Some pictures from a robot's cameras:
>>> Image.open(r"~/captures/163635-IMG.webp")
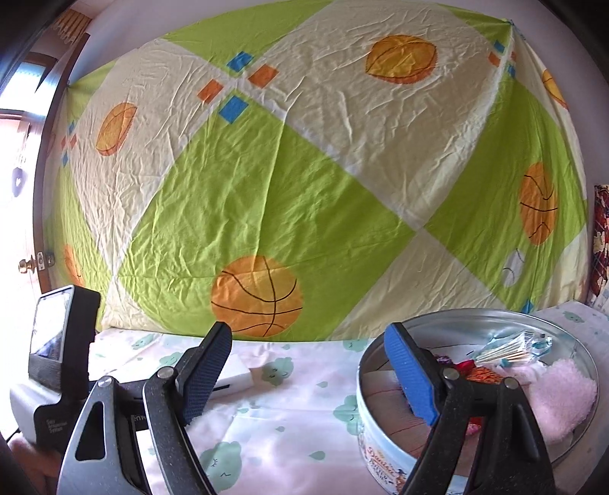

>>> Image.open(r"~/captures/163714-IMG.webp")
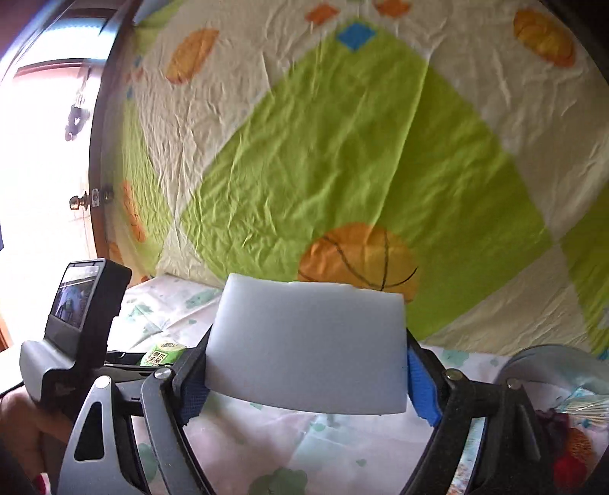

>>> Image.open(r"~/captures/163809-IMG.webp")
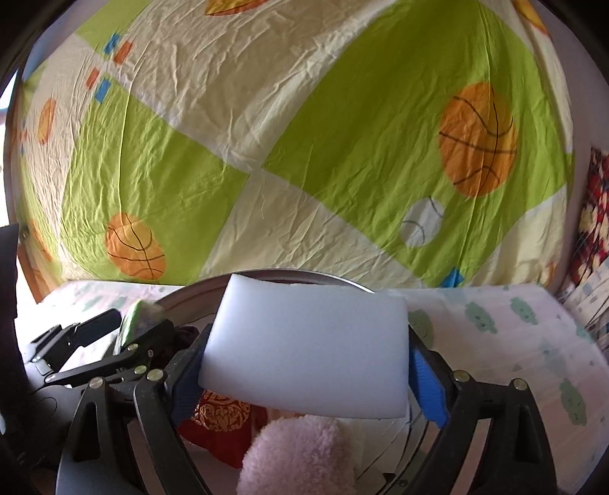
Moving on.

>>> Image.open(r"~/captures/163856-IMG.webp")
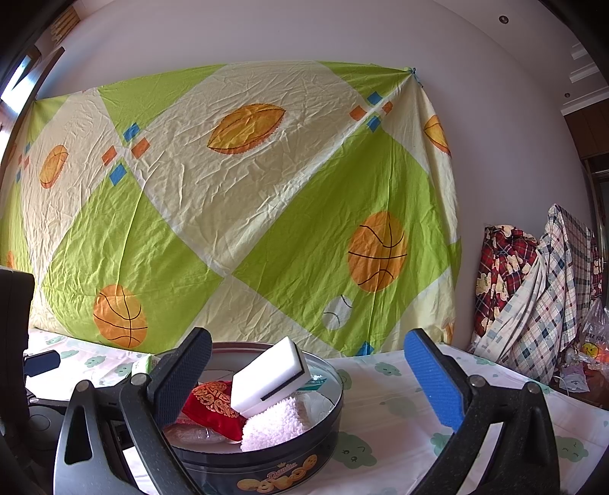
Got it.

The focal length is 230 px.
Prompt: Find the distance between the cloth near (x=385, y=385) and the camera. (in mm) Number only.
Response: 335

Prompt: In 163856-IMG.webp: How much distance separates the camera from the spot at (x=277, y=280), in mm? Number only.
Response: 445

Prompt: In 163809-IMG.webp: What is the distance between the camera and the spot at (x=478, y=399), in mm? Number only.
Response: 52

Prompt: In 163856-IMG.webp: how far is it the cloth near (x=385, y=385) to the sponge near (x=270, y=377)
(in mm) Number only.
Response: 231

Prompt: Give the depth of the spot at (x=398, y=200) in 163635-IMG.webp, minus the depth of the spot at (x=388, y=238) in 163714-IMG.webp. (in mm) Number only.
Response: 73

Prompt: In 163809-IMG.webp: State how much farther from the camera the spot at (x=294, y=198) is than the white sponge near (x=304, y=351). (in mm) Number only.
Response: 203

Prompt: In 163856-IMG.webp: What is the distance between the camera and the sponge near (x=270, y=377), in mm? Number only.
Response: 202

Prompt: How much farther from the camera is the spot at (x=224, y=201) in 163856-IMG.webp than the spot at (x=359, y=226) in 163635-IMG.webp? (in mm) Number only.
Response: 87

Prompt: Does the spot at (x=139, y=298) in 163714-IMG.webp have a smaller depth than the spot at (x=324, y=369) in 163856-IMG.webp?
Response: nope

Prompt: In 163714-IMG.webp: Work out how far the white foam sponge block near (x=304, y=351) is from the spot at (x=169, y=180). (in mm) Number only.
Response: 381

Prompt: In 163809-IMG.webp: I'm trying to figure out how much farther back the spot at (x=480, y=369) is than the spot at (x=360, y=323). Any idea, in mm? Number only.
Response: 77

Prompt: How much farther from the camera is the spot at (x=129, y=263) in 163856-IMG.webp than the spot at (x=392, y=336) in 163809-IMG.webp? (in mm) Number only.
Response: 262

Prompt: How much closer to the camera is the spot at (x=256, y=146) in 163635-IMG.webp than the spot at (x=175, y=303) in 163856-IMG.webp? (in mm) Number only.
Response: 97

